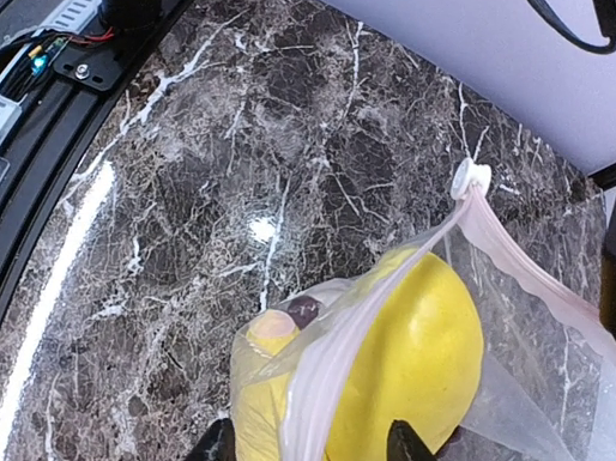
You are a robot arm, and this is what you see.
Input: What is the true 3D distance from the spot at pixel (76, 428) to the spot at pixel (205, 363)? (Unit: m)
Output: 0.120 m
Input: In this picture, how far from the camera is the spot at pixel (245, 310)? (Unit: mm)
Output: 334 mm
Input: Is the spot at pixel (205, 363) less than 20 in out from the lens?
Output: Yep
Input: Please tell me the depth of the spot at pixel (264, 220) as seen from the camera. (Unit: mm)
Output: 362 mm
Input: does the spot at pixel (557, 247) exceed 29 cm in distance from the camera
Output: Yep
